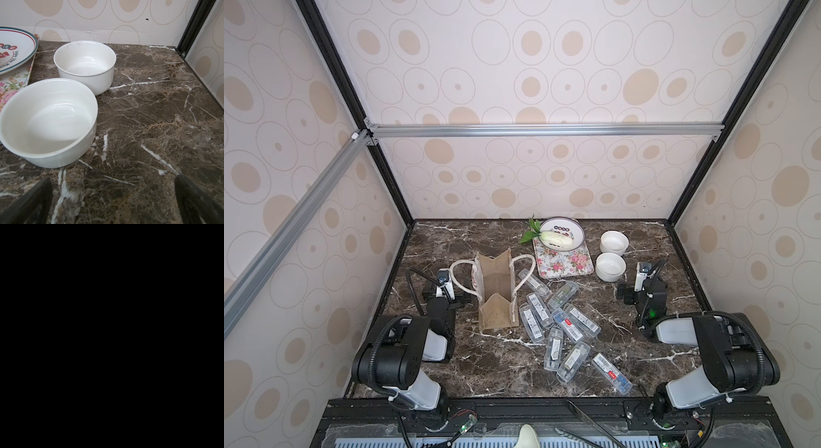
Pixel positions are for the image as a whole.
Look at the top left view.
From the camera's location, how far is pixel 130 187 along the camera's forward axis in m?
0.155

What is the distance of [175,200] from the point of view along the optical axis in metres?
0.150

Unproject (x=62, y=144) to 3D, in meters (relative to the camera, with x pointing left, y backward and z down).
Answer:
(0.066, -0.169, 0.041)

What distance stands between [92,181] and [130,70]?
235mm

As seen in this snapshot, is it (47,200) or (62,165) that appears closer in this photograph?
(47,200)

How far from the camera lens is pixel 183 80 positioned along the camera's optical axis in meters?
0.296

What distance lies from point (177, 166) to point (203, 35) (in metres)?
0.388

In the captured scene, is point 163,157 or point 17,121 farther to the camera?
point 163,157

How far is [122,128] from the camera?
203 mm

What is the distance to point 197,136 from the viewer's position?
20.6cm

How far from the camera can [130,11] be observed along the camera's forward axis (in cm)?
35.6

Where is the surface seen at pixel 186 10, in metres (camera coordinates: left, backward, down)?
(-0.222, -0.366, -0.281)

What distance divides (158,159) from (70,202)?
0.405 ft

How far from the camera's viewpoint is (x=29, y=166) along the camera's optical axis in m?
0.159

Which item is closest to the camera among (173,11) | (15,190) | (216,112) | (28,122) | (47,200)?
(47,200)

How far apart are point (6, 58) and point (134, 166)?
1.061 ft

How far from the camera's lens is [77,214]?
0.135m

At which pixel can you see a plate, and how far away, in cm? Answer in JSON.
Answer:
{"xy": [22, 40], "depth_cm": 29.8}
